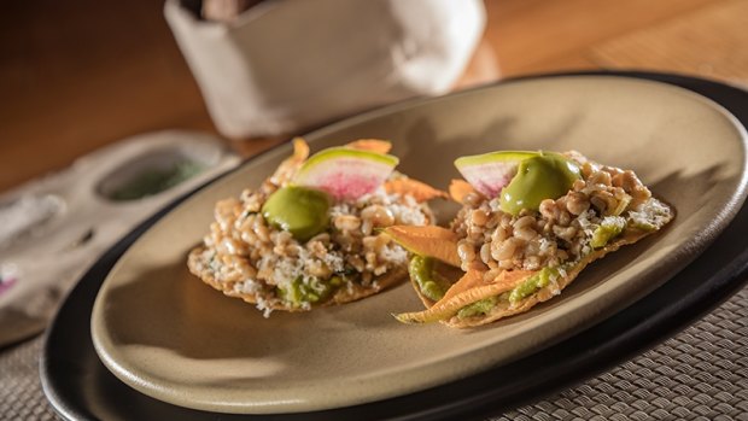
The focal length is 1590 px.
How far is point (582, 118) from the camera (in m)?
0.67
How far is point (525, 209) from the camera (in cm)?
56.8
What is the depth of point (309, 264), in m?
0.62
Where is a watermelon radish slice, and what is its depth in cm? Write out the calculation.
Position in the image: (345, 171)
Endpoints: (296, 175), (396, 165)
Apparent size = √((396 - 296)² + (175 - 165)²) = 100 px
Real size ≈ 4.1 cm
Depth = focal length × real size / apparent size = 1590 × 4.1 / 100 = 65.2 cm
